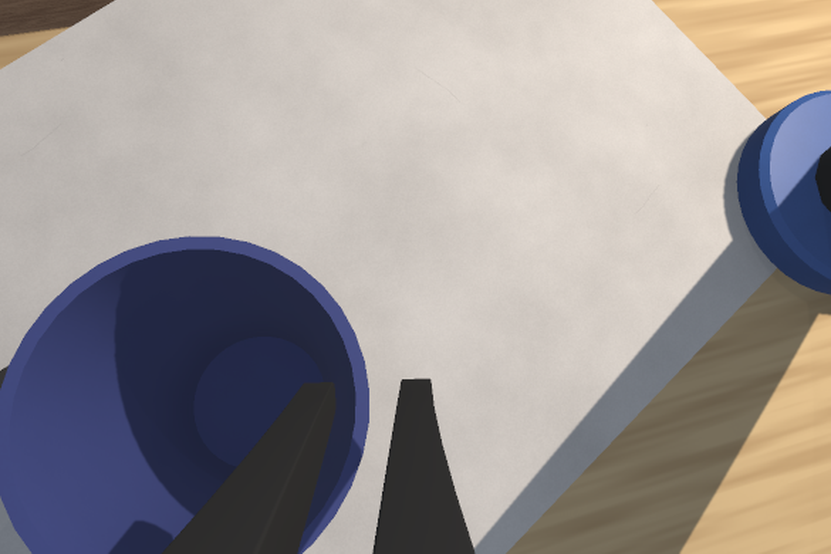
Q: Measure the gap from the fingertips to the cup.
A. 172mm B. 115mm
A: B
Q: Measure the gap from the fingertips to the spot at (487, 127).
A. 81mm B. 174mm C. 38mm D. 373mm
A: B
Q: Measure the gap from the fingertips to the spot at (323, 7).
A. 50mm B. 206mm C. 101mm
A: B
